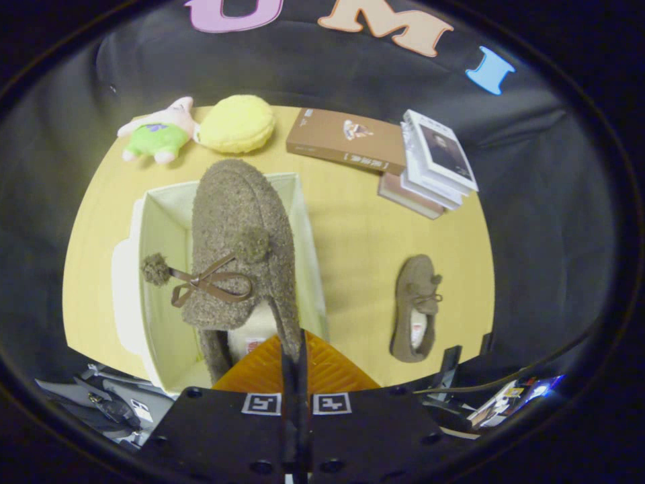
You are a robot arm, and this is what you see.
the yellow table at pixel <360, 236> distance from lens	436 mm
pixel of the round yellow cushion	<237, 124>
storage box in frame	1
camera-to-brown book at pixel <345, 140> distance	441 mm
